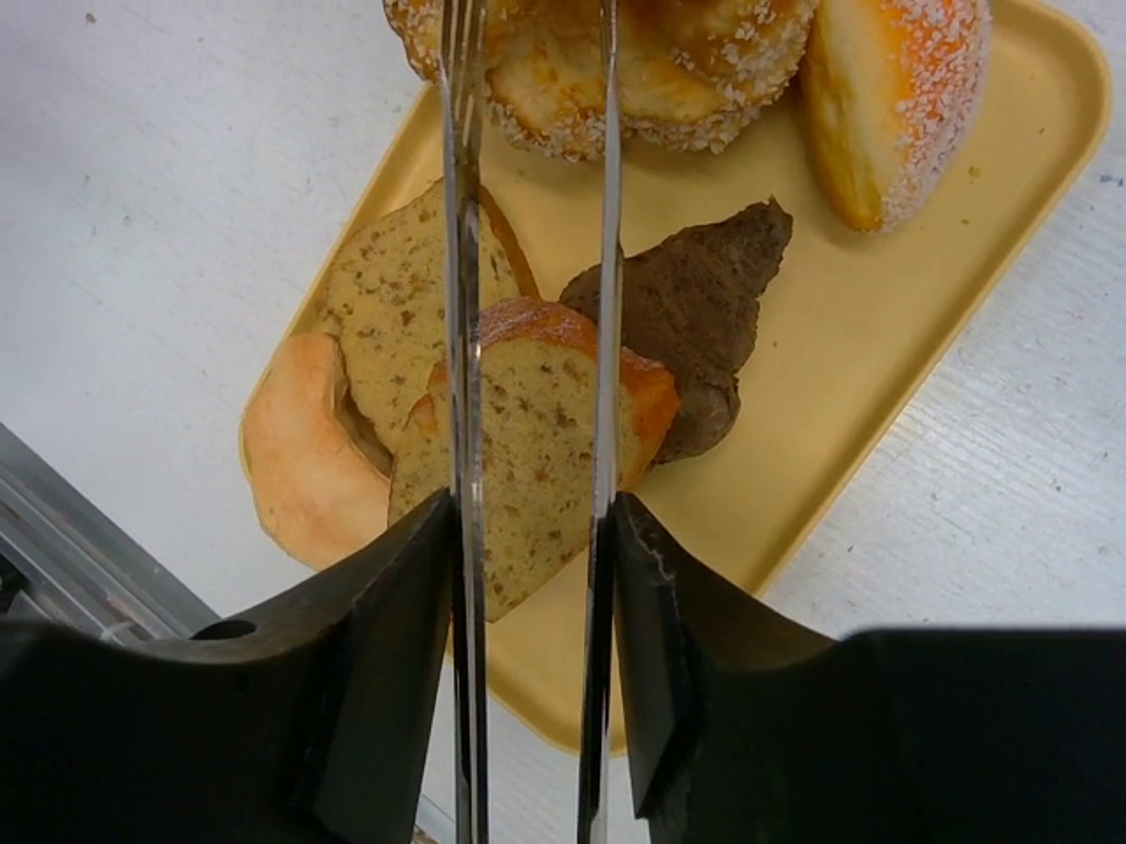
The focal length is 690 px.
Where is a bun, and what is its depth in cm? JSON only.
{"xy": [892, 69], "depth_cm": 18.9}
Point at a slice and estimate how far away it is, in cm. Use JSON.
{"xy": [537, 343], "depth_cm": 20.0}
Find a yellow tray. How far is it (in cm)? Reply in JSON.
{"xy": [862, 312], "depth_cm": 24.4}
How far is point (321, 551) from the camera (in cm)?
25.9
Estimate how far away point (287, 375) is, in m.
0.27
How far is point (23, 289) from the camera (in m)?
0.36
